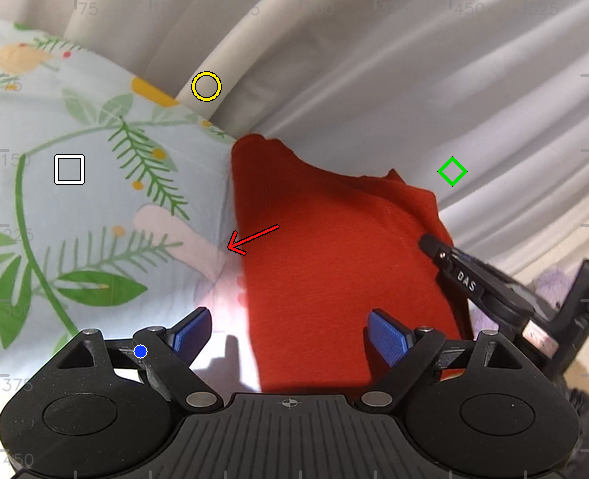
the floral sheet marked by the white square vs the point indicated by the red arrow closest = The floral sheet marked by the white square
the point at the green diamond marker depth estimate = 464 millimeters
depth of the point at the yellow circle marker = 299 millimeters
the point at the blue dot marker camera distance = 78 millimeters
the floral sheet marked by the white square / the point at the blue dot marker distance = 173 millimeters
